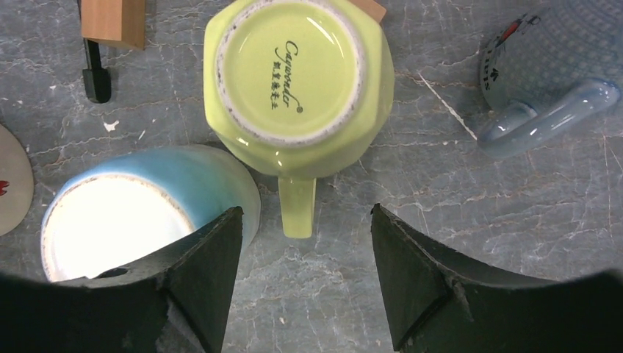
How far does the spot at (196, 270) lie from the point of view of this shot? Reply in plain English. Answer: The spot at (196, 270) sits 0.089 m from the camera.
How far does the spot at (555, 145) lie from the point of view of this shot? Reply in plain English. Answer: The spot at (555, 145) sits 0.207 m from the camera.
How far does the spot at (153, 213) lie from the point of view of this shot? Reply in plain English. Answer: The spot at (153, 213) sits 0.131 m from the camera.
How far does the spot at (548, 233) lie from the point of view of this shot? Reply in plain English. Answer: The spot at (548, 233) sits 0.216 m from the camera.
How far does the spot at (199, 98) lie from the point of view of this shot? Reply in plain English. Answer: The spot at (199, 98) sits 0.212 m from the camera.
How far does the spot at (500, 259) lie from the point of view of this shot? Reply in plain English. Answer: The spot at (500, 259) sits 0.220 m from the camera.
